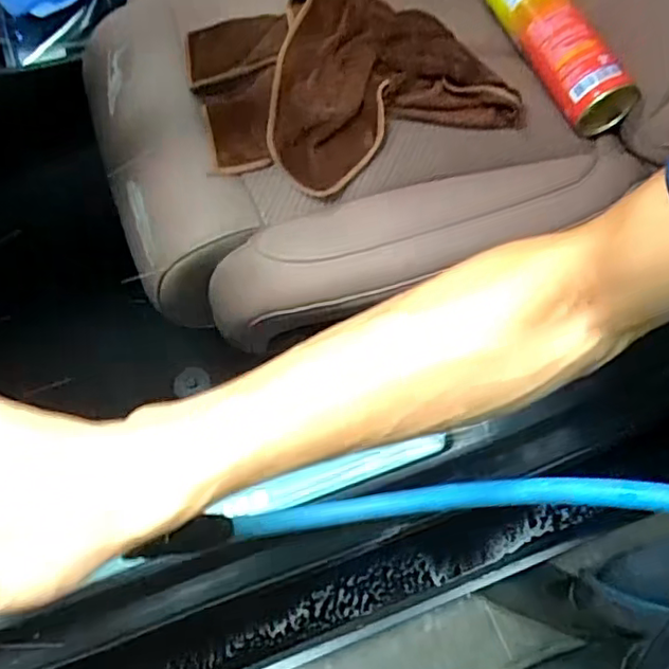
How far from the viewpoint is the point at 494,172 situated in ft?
2.157

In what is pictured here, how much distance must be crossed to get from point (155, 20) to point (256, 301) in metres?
0.420

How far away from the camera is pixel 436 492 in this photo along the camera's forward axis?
37.5cm

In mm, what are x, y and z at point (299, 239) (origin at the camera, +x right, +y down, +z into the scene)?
(-30, -80, 550)

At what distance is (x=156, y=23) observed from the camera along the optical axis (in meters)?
0.764

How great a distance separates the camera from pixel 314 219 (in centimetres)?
56.5

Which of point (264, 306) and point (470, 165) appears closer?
point (264, 306)

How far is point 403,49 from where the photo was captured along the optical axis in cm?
63.6

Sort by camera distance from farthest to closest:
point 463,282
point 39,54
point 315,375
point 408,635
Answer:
1. point 408,635
2. point 39,54
3. point 463,282
4. point 315,375

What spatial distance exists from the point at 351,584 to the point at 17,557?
1.961 feet

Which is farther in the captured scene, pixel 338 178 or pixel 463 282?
pixel 338 178

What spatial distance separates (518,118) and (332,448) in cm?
51.7

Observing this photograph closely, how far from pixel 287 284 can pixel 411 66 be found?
0.259 metres

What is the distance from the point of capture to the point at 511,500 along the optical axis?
349mm

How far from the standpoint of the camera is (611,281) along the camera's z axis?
0.296m

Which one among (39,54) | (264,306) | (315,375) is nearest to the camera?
(315,375)

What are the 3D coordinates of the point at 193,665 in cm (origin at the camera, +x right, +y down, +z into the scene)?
(-15.2, 35.6, 70.4)

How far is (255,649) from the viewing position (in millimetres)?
726

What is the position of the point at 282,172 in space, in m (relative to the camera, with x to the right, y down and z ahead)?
(-0.046, -0.142, 0.571)

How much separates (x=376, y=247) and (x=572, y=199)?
0.730ft

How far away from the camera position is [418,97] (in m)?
0.633

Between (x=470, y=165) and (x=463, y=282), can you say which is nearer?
(x=463, y=282)

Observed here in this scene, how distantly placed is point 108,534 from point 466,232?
432 millimetres
